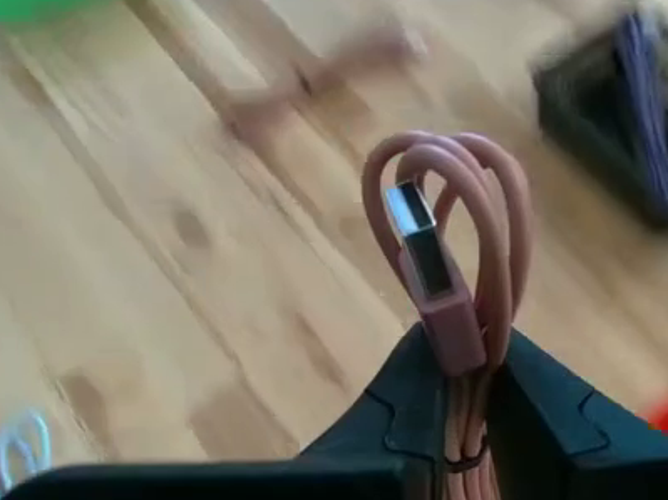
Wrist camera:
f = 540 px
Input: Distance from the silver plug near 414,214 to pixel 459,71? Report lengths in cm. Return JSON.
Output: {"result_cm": 37.6}
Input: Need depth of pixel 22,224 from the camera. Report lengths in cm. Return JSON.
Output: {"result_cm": 39.6}
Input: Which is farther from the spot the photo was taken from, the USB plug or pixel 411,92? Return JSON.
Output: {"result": "pixel 411,92"}
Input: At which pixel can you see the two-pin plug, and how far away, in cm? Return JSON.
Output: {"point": null, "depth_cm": null}
